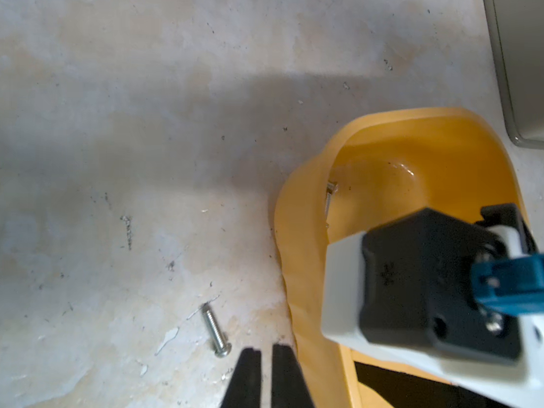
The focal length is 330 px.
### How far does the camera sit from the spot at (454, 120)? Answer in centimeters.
Roughly 18.9 cm.

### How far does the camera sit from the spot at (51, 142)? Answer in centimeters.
Roughly 15.9 cm.

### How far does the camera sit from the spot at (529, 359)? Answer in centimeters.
Roughly 9.0 cm.

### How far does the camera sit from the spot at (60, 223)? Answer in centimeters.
Roughly 15.8 cm.

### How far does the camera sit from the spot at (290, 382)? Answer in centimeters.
Roughly 8.1 cm.

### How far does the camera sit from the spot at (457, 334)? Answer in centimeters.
Roughly 8.1 cm.

